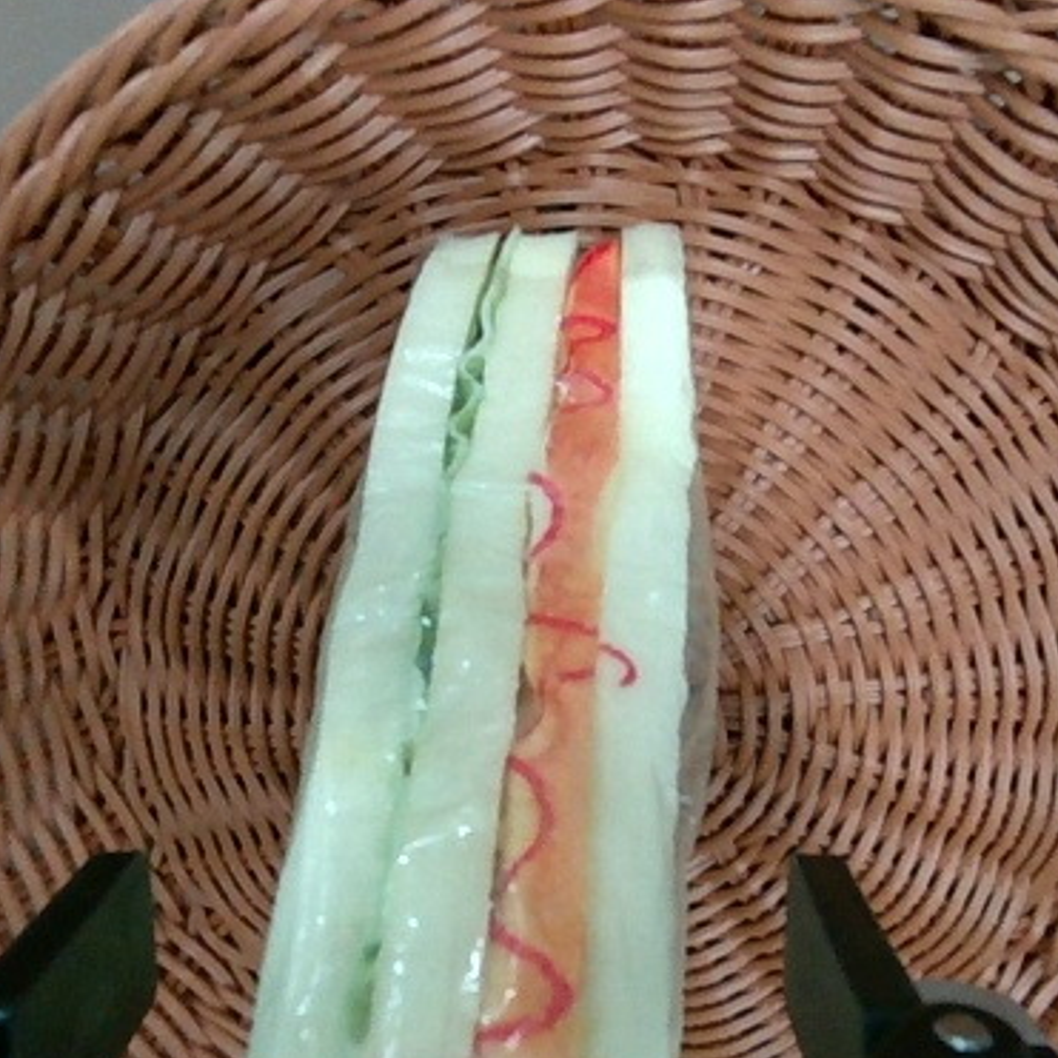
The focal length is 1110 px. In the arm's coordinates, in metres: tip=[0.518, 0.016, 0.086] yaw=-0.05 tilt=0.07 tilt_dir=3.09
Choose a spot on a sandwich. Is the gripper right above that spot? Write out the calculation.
Sandwich: pixel (511, 731)
Going straight down, the gripper lands at: (479, 873)
Offset right in the image ~ 0.007 m
Offset up in the image ~ 0.027 m
Image right, in the arm's axes = (cos(yaw), sin(yaw)) = (cos(-0.05), sin(-0.05)) = (0.999, -0.050)
Image up, in the arm's axes = (-sin(yaw), cos(yaw)) = (0.050, 0.999)
Move = offset right * image right + offset up * image up = 0.007 * (0.999, -0.050) + 0.027 * (0.050, 0.999) = (0.008, 0.027) m
New position = tip + move = (0.518, 0.016) + (0.008, 0.027) = (0.526, 0.043) m
Length of the move = sqrt(0.008**2 + 0.027**2) = 0.028 m
Lined up (within 0.02 m)? 0.028 >= 0.02, so no
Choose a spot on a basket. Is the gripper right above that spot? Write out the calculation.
Basket: pixel (1008, 537)
Going straight down, the gripper lands at: (479, 873)
Offset right in the image ~ 0.098 m
Offset up in the image ~ 0.037 m
Image right, in the arm's axes = (cos(yaw), sin(yaw)) = (cos(-0.05), sin(-0.05)) = (0.999, -0.050)
Image up, in the arm's axes = (-sin(yaw), cos(yaw)) = (0.050, 0.999)
Move = offset right * image right + offset up * image up = 0.098 * (0.999, -0.050) + 0.037 * (0.050, 0.999) = (0.100, 0.032) m
New position = tip + move = (0.518, 0.016) + (0.100, 0.032) = (0.618, 0.048) m
Length of the move = sqrt(0.100**2 + 0.032**2) = 0.105 m
Lined up (within 0.02 m)? 0.105 >= 0.02, so no
